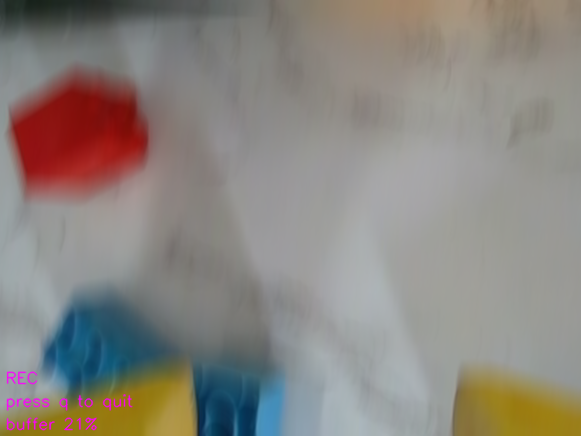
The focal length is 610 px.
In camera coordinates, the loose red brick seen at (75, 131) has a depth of 23.4 cm.
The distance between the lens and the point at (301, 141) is 22.9 cm.
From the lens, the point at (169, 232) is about 25.3 cm away.
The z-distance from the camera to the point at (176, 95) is 25.2 cm.
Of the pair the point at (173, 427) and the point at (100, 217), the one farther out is the point at (100, 217).
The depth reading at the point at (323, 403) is 22.5 cm.
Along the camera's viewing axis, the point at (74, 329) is 24.3 cm out.
